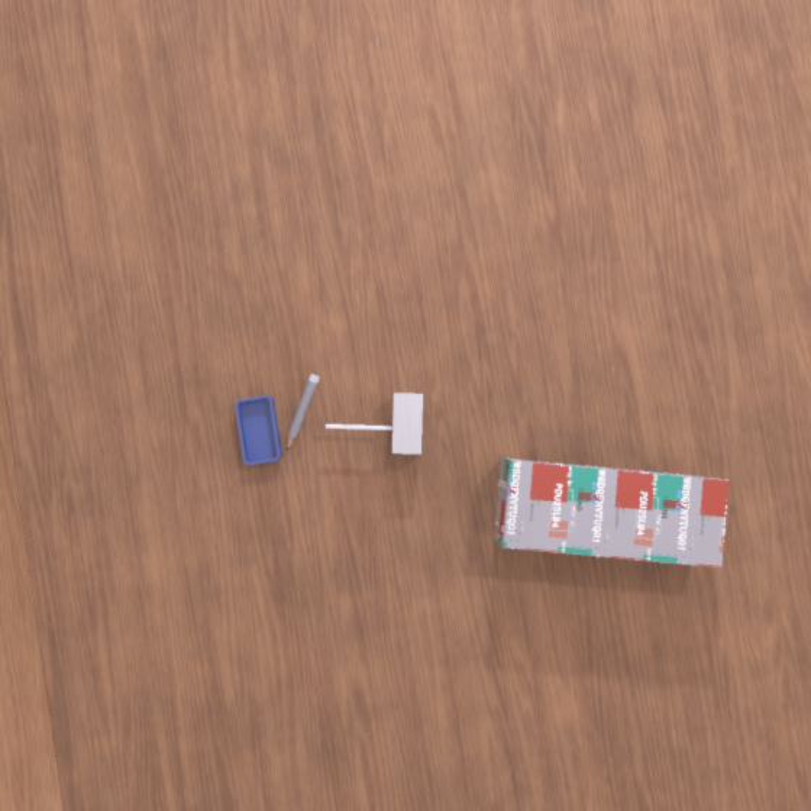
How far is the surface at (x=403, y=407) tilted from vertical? Approximately 90°.
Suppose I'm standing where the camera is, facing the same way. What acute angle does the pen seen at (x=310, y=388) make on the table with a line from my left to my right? Approximately 69°.
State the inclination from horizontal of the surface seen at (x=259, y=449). Approximately 0°.
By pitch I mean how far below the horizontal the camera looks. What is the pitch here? Approximately 88°.
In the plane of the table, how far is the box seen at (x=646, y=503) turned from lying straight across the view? Approximately 5°.
